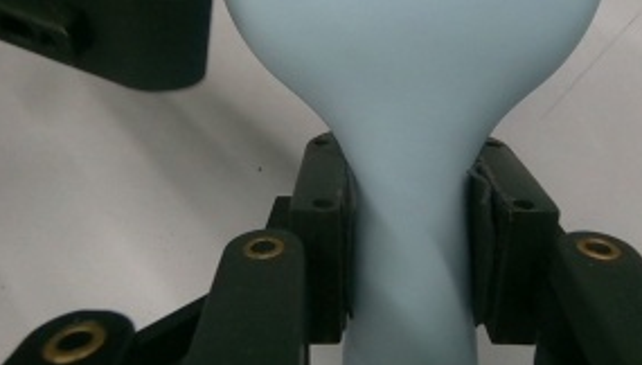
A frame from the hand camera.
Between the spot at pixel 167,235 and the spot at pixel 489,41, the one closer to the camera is the spot at pixel 489,41.
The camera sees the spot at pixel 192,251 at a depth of 18 centimeters.
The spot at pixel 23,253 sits 19 centimeters from the camera.
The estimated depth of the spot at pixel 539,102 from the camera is 18 centimeters.
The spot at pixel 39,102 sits 23 centimeters from the camera.
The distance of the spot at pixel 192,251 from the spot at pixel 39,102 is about 11 centimeters.
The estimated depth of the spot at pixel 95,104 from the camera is 22 centimeters.
